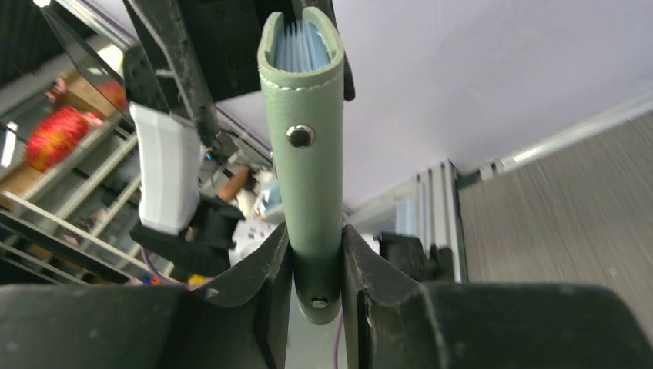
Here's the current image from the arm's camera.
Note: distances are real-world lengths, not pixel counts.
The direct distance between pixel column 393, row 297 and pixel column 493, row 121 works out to sixty-four centimetres.
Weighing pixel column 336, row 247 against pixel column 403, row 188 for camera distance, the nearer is pixel column 336, row 247.
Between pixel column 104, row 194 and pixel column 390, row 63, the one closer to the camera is pixel column 390, row 63.
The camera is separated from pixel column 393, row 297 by seven centimetres.
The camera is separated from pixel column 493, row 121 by sixty-one centimetres.
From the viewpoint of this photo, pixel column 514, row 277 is forty-four centimetres away.
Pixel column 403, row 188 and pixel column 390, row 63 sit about twenty-nine centimetres from each other.
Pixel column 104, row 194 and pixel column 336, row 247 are four hundred twenty-six centimetres apart.
